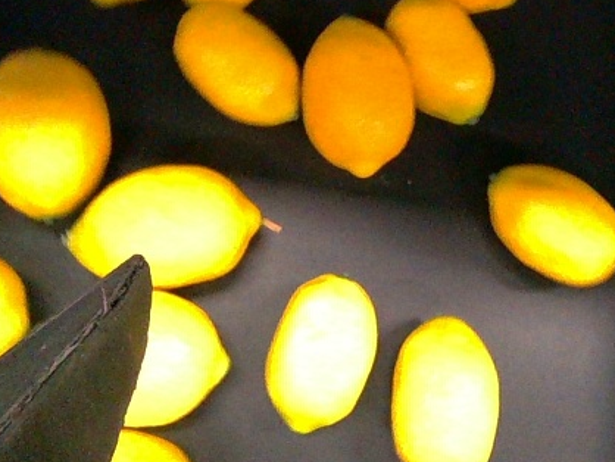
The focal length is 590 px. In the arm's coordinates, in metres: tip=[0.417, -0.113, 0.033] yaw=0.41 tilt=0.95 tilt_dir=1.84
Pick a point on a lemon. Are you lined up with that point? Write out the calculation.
Lemon: pixel (321, 352)
Going straight down, the gripper lands at: (277, 357)
Error right in the image ≈ 0.020 m
Error up in the image ≈ 0.002 m
Image right, in the arm's axes = (cos(yaw), sin(yaw)) = (cos(0.41), sin(0.41)) = (0.917, 0.399)
Image up, in the arm's axes = (-sin(yaw), cos(yaw)) = (-0.399, 0.917)
Move = error right × image right + error up × image up = 0.020 × (0.917, 0.399) + 0.002 × (-0.399, 0.917) = (0.018, 0.010) m
Goal = tip + move = (0.417, -0.113) + (0.018, 0.010) = (0.435, -0.103) m
Distance to move = √(0.018² + 0.010²) = 0.021 m
Lined up (within 0.02 m)? 0.021 ≥ 0.02, so no
